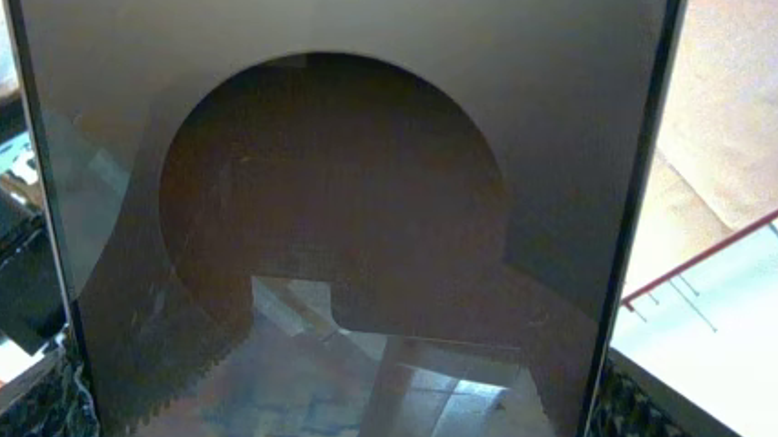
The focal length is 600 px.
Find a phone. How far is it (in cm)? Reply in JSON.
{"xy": [346, 112], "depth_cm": 7.7}
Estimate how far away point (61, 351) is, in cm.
8.7
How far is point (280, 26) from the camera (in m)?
0.073
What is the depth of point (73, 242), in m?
0.085
